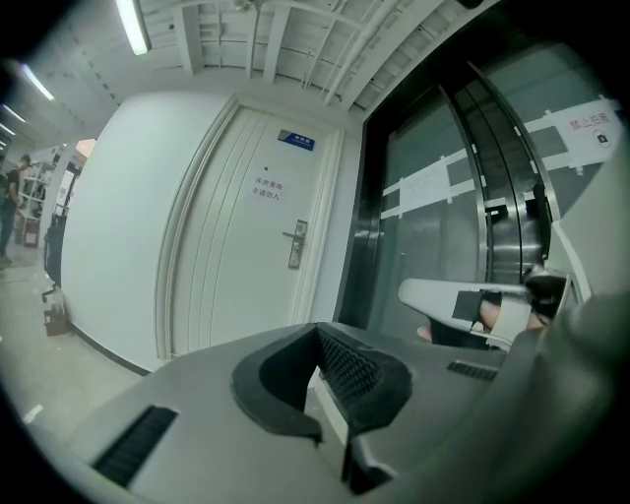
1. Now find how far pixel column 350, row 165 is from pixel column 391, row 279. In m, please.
0.941
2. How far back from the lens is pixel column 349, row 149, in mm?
1128
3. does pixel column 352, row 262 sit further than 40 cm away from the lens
Yes
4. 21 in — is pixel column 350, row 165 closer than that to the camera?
No
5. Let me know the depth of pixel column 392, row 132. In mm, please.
978
